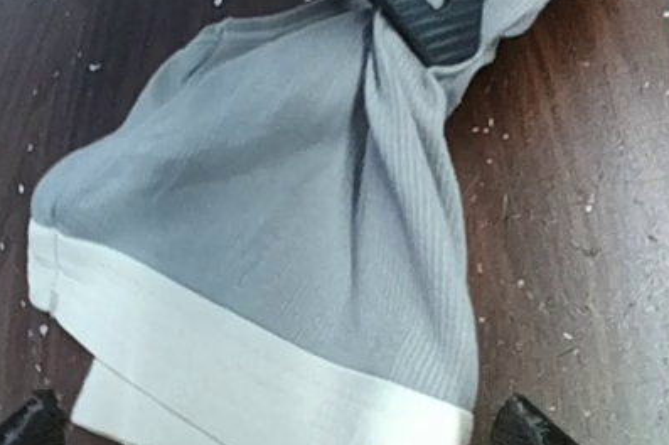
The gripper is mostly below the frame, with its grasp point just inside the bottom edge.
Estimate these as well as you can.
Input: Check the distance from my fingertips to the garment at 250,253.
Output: ~8.5 cm.
